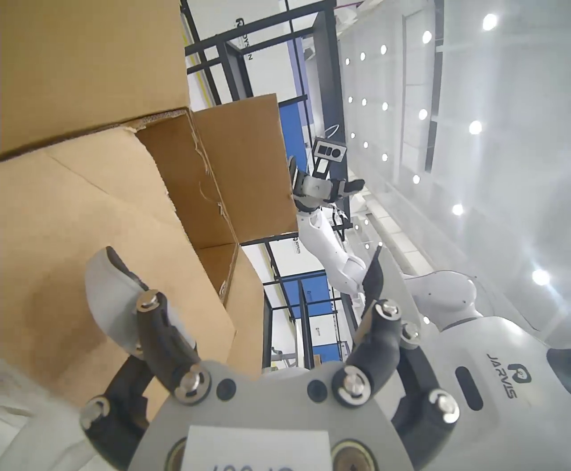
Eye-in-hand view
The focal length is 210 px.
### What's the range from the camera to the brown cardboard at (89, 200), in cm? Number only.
11.6

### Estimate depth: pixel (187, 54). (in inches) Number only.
25.6

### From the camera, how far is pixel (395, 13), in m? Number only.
3.791

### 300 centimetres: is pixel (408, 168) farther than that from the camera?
Yes.

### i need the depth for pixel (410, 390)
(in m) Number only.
0.070

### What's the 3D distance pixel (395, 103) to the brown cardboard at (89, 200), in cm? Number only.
610.0

